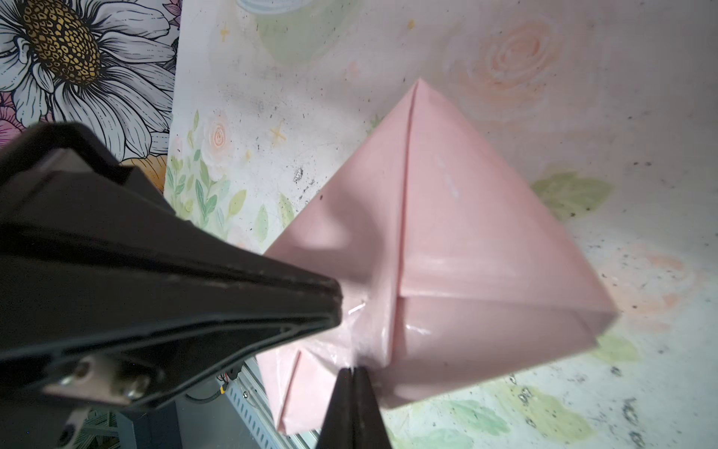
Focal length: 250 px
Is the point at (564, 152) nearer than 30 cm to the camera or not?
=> Yes
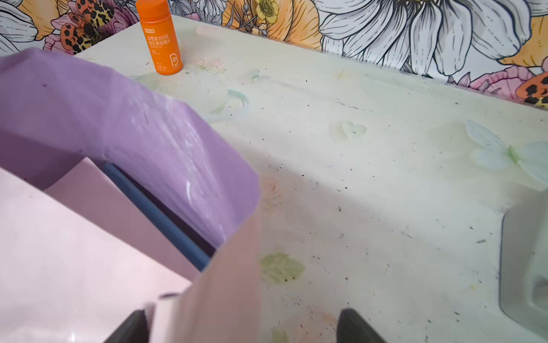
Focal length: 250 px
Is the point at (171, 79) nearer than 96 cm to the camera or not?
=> Yes
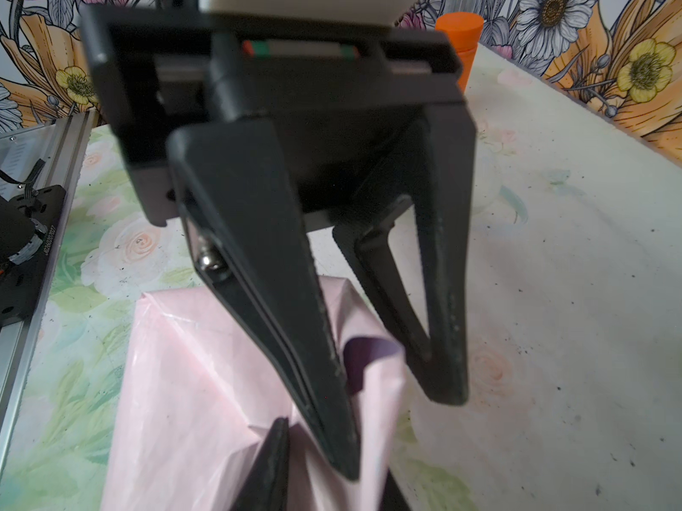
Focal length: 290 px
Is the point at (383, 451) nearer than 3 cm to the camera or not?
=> No
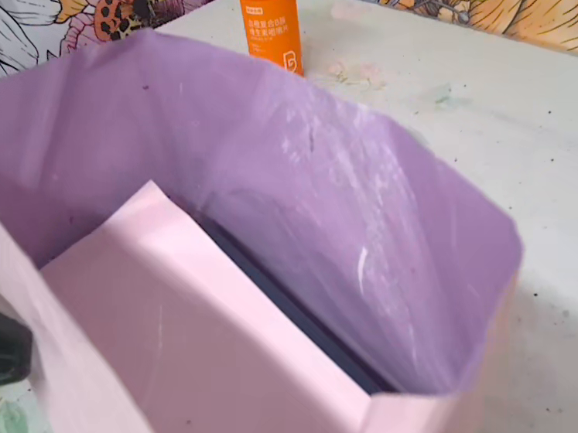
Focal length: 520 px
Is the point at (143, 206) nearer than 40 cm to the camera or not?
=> Yes
